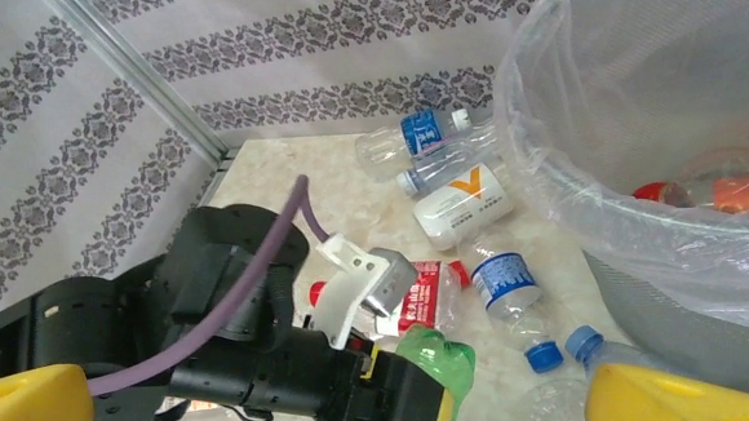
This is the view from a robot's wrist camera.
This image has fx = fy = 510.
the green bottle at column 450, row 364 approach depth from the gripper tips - 22cm
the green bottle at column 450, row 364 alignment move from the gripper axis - right 9cm, down 20cm
